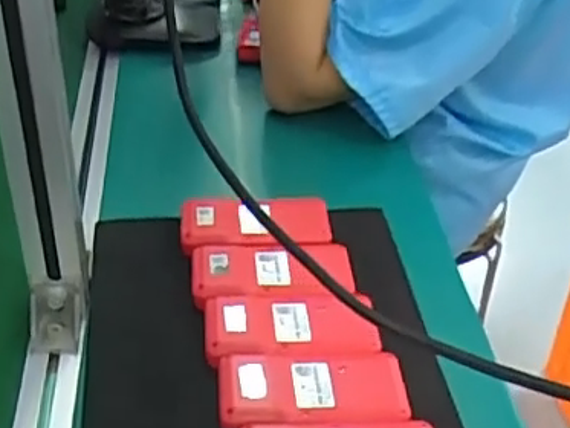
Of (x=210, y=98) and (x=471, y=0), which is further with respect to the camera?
(x=210, y=98)

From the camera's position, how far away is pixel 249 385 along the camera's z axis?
1.802 ft

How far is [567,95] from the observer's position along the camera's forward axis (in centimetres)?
97.5

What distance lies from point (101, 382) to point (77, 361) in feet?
0.091

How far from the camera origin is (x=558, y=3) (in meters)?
0.844

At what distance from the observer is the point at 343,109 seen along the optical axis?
89.5 centimetres

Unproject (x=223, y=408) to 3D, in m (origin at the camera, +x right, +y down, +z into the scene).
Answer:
(-0.039, 0.126, 0.540)

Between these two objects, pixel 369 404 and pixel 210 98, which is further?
pixel 210 98

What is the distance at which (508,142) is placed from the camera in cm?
97.0

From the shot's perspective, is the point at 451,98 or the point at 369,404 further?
the point at 451,98

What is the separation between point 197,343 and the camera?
0.654 metres

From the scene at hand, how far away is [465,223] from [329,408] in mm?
568

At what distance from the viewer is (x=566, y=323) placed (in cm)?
146.5

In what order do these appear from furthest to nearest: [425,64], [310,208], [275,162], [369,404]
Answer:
[275,162] > [425,64] > [310,208] > [369,404]

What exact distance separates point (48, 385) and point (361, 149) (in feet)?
1.406

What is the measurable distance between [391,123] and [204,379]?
360 mm

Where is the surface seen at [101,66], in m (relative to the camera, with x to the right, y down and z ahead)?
(-0.222, -0.177, 1.035)

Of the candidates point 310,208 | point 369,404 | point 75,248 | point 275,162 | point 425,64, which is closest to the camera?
point 369,404

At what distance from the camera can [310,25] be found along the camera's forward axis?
116.0cm

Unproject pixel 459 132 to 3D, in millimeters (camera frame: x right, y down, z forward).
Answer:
(185, -86, 940)

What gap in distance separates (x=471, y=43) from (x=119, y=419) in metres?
0.472

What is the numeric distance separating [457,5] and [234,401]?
16.94 inches

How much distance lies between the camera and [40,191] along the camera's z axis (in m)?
0.586
